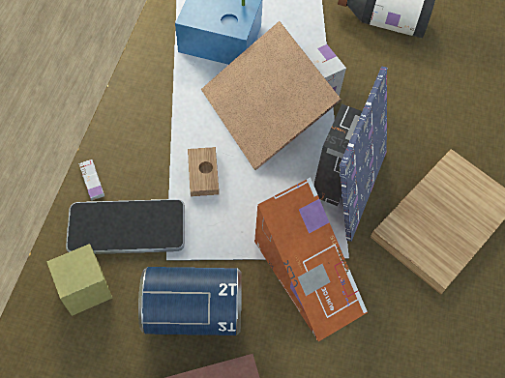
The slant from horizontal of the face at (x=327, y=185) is 90 deg.
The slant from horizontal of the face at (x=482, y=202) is 0 deg.
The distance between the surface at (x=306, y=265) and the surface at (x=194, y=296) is 133 mm.
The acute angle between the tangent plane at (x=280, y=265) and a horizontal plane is 89 deg.
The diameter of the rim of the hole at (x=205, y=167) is 18 mm.
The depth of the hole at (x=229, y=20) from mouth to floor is 5 mm.
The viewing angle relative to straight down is 28 deg.
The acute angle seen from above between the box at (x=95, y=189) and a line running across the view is 68 deg.
